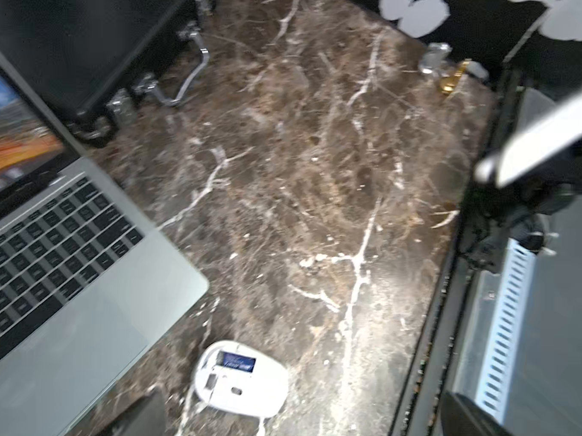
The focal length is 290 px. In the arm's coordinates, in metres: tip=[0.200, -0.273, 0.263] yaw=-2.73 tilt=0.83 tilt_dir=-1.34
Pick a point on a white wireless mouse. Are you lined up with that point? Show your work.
White wireless mouse: at (241, 381)
Going straight down, the gripper lands at: (260, 370)
Gap right in the image ≈ -0.018 m
Gap up in the image ≈ -0.009 m
Image right, in the arm's axes = (cos(yaw), sin(yaw)) = (cos(-2.73), sin(-2.73)) = (-0.916, -0.400)
Image up, in the arm's axes = (-sin(yaw), cos(yaw)) = (0.400, -0.916)
Move = gap right × image right + gap up × image up = -0.018 × (-0.916, -0.400) + (-0.009) × (0.400, -0.916) = (0.013, 0.015) m
New position = tip + move = (0.200, -0.273) + (0.013, 0.015) = (0.213, -0.258) m
Length of the move = √(0.013² + 0.015²) = 0.01985 m
Lined up (within 0.02 m)? 0.01985 < 0.02, so yes
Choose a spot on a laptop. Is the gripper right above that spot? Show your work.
Laptop: at (45, 283)
Going straight down, the gripper lands at: (260, 370)
Gap right in the image ≈ -0.228 m
Gap up in the image ≈ 0.082 m
Image right, in the arm's axes = (cos(yaw), sin(yaw)) = (cos(-2.73), sin(-2.73)) = (-0.916, -0.400)
Image up, in the arm's axes = (-sin(yaw), cos(yaw)) = (0.400, -0.916)
Move = gap right × image right + gap up × image up = -0.228 × (-0.916, -0.400) + 0.082 × (0.400, -0.916) = (0.242, 0.016) m
New position = tip + move = (0.200, -0.273) + (0.242, 0.016) = (0.442, -0.257) m
Length of the move = √(0.242² + 0.016²) = 0.243 m
Lined up (within 0.02 m)? 0.243 ≥ 0.02, so no
